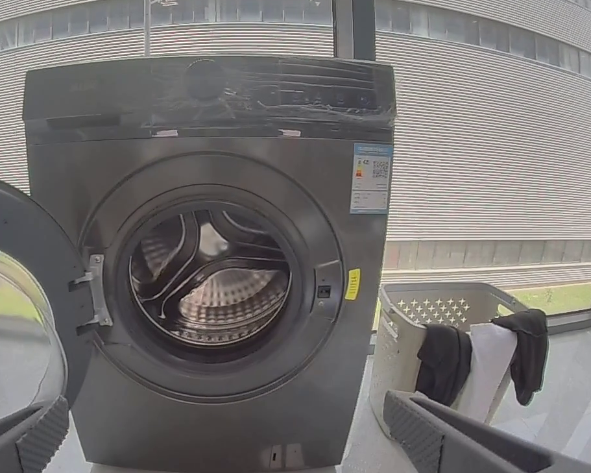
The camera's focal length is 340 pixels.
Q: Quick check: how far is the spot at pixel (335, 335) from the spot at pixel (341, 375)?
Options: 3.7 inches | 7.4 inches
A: 3.7 inches
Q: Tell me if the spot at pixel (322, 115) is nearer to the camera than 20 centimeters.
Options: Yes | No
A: No
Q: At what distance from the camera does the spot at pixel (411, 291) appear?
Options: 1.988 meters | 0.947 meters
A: 0.947 meters
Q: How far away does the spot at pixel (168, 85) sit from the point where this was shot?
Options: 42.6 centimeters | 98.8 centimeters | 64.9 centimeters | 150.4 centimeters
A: 42.6 centimeters
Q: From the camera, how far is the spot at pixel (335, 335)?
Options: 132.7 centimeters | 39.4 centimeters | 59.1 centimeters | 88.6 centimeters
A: 59.1 centimeters
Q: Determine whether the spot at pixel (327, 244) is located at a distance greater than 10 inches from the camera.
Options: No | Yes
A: Yes
